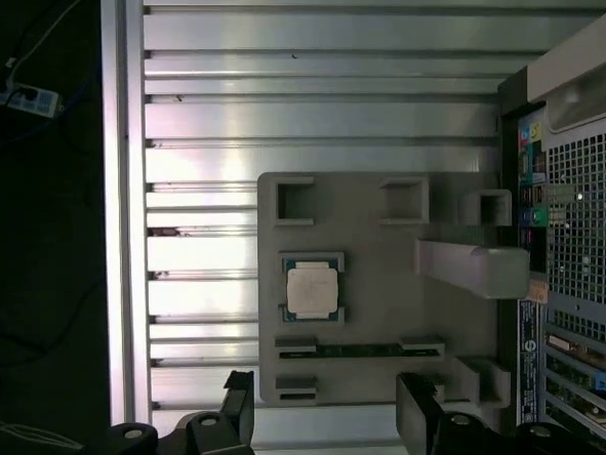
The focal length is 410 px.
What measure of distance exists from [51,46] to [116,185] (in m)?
1.046

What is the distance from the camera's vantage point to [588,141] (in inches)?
10.84

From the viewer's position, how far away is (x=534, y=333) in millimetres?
356

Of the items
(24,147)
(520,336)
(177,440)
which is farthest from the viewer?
(24,147)

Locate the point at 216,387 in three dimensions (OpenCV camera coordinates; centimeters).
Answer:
(-7.8, 14.6, 36.6)

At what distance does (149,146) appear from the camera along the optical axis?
0.363m

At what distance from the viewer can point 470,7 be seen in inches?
14.40

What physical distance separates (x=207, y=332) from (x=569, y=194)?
31.3 cm

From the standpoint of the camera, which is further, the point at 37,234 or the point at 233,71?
the point at 37,234

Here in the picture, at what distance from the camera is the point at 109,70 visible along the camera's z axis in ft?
1.170

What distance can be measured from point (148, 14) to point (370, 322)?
0.339m

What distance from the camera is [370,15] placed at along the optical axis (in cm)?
36.5

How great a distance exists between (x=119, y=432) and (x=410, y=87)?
13.87 inches

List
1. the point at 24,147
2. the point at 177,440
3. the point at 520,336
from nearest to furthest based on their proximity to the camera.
the point at 177,440 < the point at 520,336 < the point at 24,147

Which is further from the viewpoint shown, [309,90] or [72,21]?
[72,21]

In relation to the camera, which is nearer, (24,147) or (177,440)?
(177,440)

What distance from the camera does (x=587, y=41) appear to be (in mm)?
251

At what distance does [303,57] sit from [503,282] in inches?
10.08

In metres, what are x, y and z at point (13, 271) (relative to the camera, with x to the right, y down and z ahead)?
(-0.814, 0.123, 1.126)

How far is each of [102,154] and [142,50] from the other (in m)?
0.877

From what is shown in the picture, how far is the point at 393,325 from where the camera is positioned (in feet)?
1.195

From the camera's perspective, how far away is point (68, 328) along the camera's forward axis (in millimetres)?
1139

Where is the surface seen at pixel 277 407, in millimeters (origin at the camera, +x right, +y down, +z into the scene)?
(-23, 165, 369)
